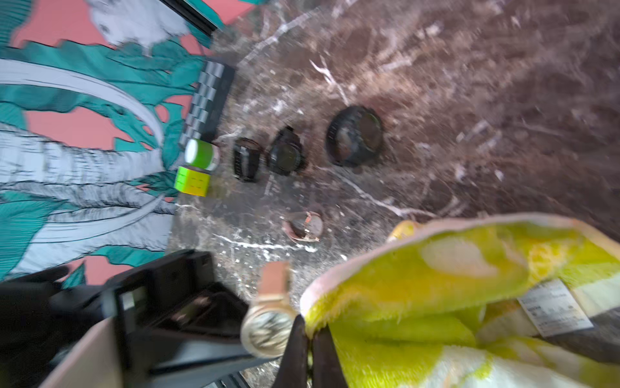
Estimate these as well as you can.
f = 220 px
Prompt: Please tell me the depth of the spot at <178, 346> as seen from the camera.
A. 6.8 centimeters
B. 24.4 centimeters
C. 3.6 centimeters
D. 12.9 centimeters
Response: D

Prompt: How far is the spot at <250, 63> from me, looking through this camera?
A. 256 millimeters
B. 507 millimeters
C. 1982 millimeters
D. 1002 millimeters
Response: B

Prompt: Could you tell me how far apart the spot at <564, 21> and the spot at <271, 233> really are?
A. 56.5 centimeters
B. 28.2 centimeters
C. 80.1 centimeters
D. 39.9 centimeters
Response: D

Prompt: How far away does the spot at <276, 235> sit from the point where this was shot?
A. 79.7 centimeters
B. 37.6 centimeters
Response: B

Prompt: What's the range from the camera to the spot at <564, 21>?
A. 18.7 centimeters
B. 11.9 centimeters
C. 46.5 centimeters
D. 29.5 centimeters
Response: A

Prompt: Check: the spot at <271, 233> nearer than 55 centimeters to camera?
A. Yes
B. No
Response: A

